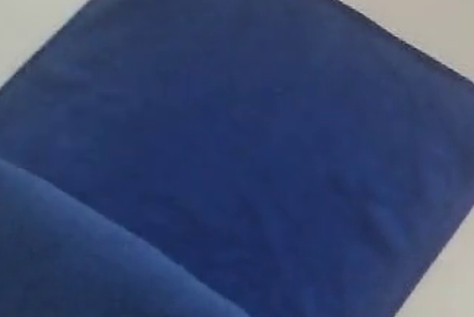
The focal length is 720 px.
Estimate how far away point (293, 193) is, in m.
0.46
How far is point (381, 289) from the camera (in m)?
0.44
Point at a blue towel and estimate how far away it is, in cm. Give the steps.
Position in the image: (215, 105)
Edge pixels: (86, 4), (423, 272)
Size in the image = √((423 − 86)² + (272 − 4)²) = 431 px
True size ≈ 29.1 cm
Depth = focal length × true size / size in the image = 720 × 29.1 / 431 = 48.6 cm
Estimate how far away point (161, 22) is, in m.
0.49
